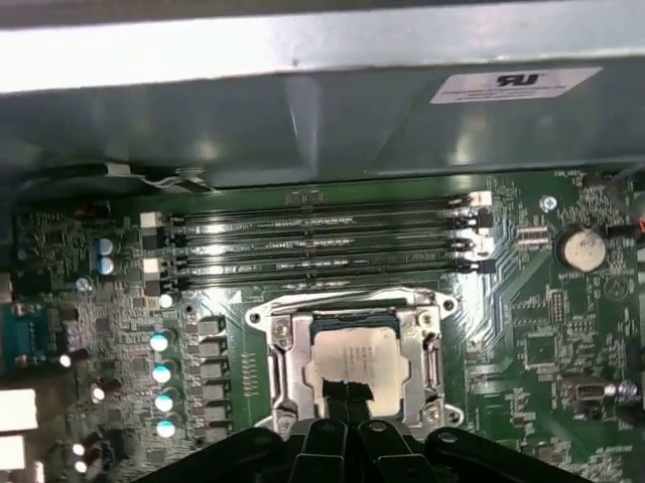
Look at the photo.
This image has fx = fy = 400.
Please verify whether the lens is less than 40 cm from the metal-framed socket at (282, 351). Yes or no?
Yes
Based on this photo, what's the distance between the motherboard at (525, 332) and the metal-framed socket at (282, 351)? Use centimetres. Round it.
About 12 cm
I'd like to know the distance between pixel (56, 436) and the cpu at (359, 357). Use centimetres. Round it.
About 15 cm
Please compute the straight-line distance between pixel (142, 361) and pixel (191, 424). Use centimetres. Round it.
About 4 cm
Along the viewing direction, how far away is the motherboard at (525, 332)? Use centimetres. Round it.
About 20 cm
